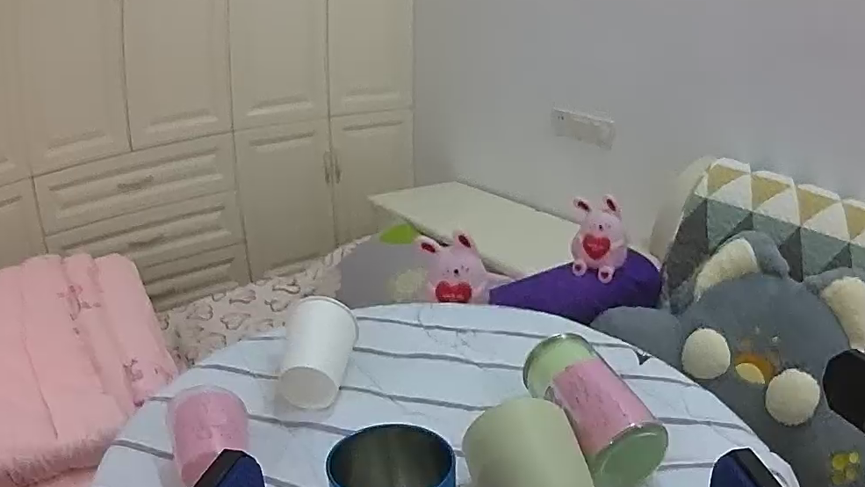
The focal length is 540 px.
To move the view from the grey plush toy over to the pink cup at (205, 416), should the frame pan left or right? left
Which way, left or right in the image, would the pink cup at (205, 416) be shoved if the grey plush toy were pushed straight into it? left
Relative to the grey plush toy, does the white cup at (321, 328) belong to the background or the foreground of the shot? the foreground
